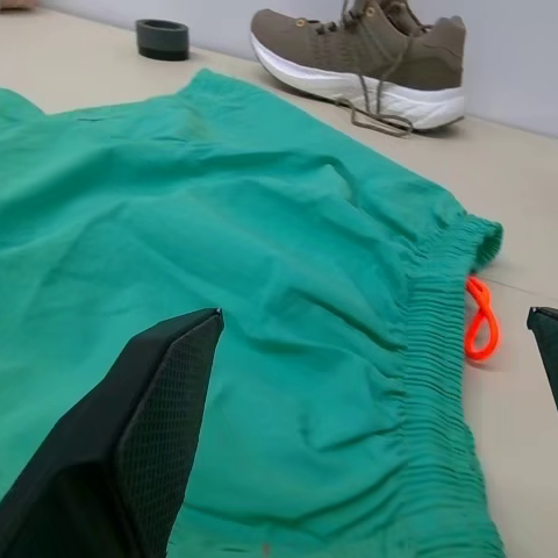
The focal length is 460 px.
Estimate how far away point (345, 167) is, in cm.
31.1
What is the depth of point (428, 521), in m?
0.138
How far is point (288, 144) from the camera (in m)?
0.308
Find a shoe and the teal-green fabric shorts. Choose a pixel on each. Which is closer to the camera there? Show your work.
Shoe: pixel (378, 63), depth: about 46.5 cm
Teal-green fabric shorts: pixel (115, 220), depth: about 22.1 cm
Compare the depths: 22.1 < 46.5
Closer to the camera: teal-green fabric shorts
